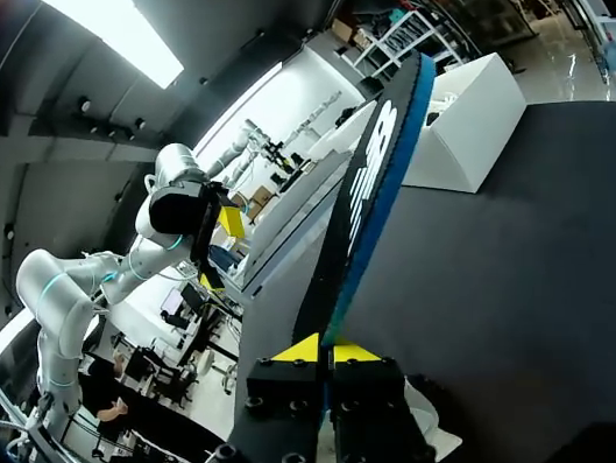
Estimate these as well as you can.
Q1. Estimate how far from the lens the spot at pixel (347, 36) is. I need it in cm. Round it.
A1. ~355 cm.

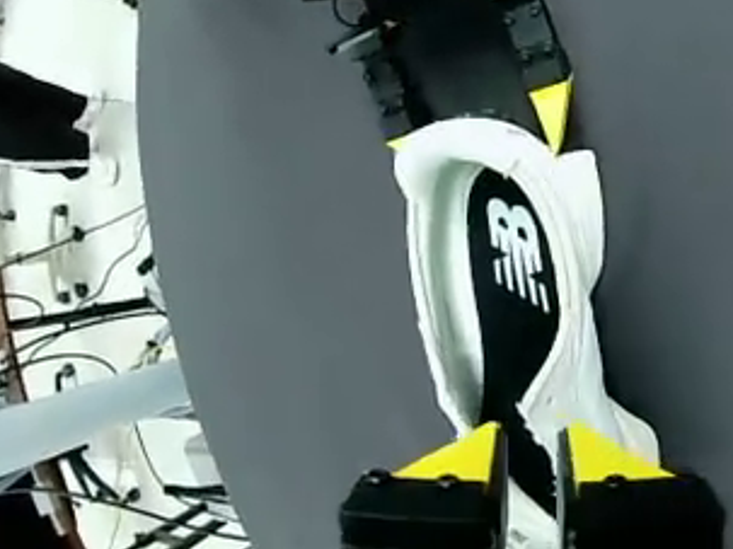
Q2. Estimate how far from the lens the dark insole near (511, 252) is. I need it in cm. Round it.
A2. ~25 cm.

